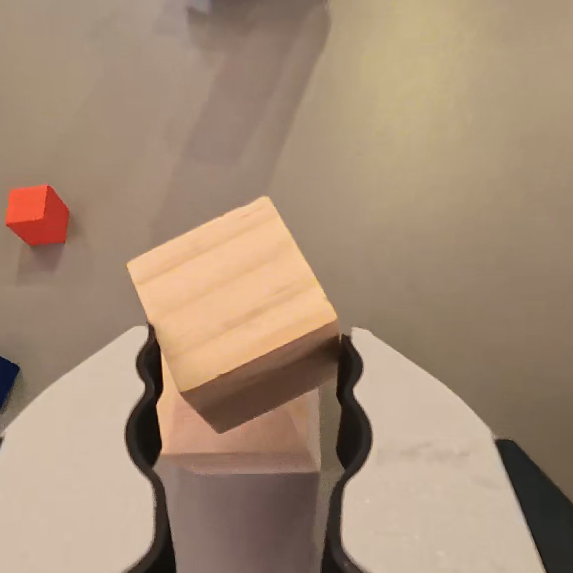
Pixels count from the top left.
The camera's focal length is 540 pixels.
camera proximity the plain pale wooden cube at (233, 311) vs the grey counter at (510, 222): the plain pale wooden cube
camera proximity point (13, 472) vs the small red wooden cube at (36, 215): point (13, 472)
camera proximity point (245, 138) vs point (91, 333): point (91, 333)
